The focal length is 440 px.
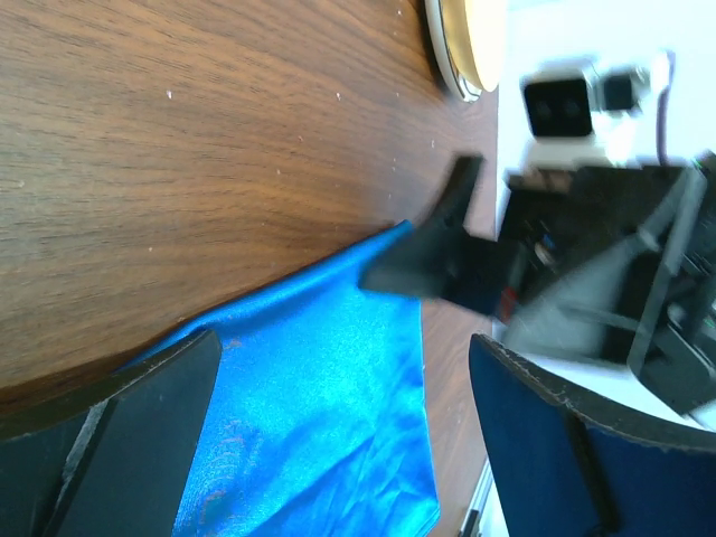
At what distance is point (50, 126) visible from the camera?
10.5cm

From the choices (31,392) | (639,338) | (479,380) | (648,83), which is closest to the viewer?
(31,392)

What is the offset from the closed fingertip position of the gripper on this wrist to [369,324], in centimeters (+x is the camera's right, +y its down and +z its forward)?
(1.1, 0.8, 11.7)

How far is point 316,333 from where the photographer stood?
0.214 m

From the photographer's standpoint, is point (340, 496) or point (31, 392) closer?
point (31, 392)

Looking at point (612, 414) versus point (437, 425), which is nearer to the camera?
point (612, 414)

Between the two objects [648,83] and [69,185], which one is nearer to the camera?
[69,185]

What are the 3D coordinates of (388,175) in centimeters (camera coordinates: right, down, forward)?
(1.6, -6.5, 29.2)

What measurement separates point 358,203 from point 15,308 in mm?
179

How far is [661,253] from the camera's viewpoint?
0.195 m

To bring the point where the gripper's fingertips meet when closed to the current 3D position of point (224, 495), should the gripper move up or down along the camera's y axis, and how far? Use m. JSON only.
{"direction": "down", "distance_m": 0.060}

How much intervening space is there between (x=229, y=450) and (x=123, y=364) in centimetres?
6.0

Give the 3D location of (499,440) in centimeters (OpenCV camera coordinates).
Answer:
(3.6, 4.5, 11.5)

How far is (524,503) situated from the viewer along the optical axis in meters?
0.098

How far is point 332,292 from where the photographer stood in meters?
0.225

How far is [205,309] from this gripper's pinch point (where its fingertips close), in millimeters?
49

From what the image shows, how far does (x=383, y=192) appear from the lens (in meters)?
0.285

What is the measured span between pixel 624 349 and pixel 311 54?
0.656 ft

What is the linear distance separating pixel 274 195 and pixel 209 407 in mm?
88

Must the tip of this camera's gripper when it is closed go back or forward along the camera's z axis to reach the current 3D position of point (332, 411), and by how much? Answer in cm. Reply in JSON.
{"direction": "forward", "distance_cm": 8.5}

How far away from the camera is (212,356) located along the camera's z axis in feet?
0.471

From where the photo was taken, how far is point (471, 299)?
0.898 ft

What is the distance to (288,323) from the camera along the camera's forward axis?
0.194 meters

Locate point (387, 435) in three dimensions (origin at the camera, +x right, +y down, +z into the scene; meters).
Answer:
(0.016, 0.114, 0.304)

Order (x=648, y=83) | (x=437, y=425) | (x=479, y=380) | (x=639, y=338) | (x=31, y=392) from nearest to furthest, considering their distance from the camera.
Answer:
1. (x=31, y=392)
2. (x=479, y=380)
3. (x=639, y=338)
4. (x=648, y=83)
5. (x=437, y=425)

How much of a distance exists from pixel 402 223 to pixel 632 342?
160 mm

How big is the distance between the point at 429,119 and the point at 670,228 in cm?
21.7
